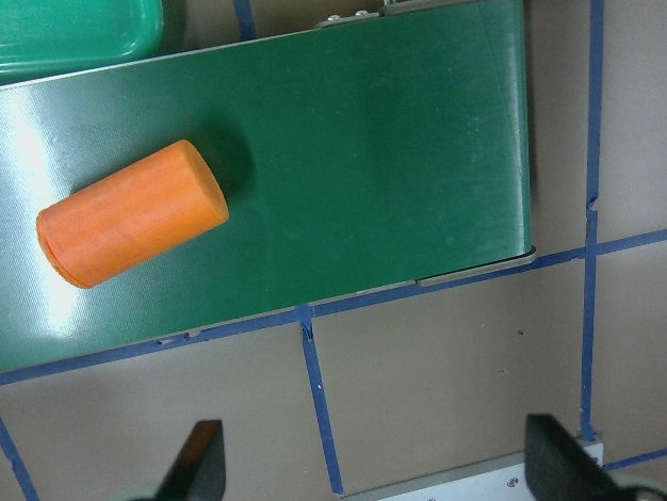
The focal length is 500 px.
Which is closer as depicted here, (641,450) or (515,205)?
(515,205)

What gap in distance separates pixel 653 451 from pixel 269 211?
1.537 ft

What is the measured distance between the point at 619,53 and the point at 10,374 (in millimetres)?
495

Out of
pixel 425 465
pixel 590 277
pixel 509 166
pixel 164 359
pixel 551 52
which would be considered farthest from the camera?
pixel 425 465

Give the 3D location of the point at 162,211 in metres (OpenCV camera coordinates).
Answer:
(-0.084, -0.019, 0.243)

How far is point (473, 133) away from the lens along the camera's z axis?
279 mm

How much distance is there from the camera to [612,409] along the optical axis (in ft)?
1.515

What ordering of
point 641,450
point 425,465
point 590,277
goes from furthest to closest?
point 641,450 > point 425,465 > point 590,277

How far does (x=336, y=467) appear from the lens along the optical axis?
43.6cm

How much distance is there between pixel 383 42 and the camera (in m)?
0.256

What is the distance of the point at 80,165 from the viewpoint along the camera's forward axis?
258mm

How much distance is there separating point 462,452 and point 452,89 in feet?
1.091

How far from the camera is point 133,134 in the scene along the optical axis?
256 millimetres

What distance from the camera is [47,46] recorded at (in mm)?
289

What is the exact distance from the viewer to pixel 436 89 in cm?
26.8

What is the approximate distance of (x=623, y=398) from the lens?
18.08 inches

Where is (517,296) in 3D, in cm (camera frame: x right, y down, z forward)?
(15.0, 3.8, 40.4)

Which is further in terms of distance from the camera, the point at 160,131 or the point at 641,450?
the point at 641,450

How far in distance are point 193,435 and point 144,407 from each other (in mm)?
286

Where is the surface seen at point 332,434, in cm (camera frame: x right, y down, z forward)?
(0.0, 15.7, 42.3)

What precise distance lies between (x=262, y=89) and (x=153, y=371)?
0.236 meters

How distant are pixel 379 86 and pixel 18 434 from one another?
14.56 inches

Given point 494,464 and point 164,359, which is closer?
point 164,359
